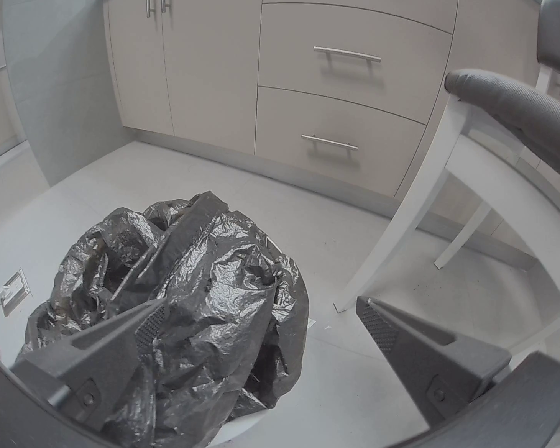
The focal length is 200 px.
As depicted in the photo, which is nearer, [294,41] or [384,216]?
[294,41]

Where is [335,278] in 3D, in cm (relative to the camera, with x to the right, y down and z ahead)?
(13.4, 13.2, 47.3)

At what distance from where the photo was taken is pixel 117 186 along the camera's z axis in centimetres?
59.2

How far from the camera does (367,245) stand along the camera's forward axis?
1.834 ft

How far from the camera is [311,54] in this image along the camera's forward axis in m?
0.372

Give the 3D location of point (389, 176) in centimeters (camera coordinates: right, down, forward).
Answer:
(30.9, -12.5, 51.2)

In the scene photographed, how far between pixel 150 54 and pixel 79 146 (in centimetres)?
54.1

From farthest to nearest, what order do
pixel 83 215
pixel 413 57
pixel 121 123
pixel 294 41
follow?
pixel 121 123
pixel 83 215
pixel 294 41
pixel 413 57

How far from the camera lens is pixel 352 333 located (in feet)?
1.254

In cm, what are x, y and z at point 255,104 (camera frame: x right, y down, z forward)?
(-6.4, -34.2, 50.7)

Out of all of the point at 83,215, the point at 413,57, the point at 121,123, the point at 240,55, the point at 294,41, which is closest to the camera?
the point at 413,57

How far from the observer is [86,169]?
0.640m

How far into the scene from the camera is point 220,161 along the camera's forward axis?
773 millimetres

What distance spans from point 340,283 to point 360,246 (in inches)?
5.69

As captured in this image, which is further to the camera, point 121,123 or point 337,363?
point 121,123

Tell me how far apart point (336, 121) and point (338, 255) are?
0.348 m

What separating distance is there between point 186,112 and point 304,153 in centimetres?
45.4

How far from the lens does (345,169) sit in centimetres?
54.9

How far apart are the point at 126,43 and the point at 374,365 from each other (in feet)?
4.190

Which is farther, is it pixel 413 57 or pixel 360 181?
pixel 360 181

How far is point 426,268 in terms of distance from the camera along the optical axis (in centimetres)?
51.9

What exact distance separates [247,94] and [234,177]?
1.016ft

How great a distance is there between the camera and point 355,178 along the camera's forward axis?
55.4 centimetres
